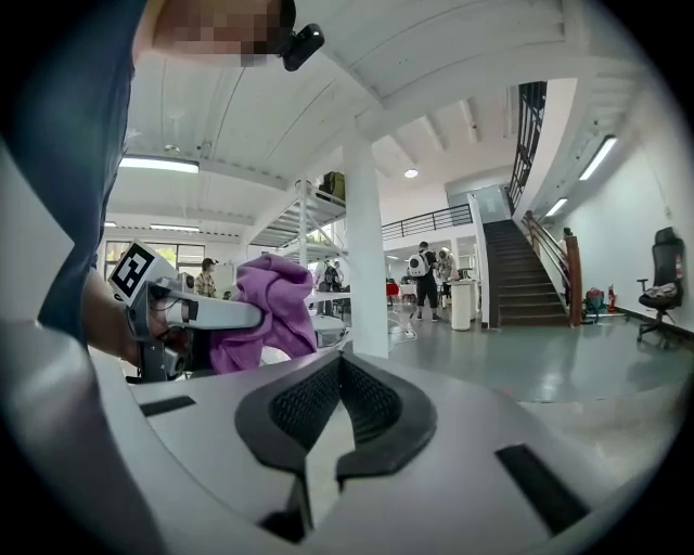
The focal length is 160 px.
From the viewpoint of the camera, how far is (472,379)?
1.001 m

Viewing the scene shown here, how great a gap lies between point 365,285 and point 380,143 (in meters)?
6.014

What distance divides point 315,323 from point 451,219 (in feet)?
22.216

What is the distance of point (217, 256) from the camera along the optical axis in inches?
179.12

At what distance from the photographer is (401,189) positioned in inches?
261.12

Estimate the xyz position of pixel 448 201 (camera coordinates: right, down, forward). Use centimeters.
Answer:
(419.9, -300.4, 580.2)

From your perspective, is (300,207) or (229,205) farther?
(229,205)

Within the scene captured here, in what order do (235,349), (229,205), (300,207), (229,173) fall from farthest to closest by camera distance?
1. (229,205)
2. (229,173)
3. (300,207)
4. (235,349)

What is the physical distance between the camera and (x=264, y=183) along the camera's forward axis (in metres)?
2.224

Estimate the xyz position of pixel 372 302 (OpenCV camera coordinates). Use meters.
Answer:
(0.217, 0.241, 1.338)

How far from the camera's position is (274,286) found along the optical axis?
0.184 m

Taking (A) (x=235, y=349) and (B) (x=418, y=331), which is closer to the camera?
(A) (x=235, y=349)

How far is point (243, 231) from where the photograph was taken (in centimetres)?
468.2

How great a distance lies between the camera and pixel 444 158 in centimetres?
528.3

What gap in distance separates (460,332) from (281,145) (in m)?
3.604

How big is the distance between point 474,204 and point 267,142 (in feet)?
10.465

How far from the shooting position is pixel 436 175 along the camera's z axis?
565.6 centimetres

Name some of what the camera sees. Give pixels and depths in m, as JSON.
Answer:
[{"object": "cloth", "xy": [270, 308], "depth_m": 0.186}]
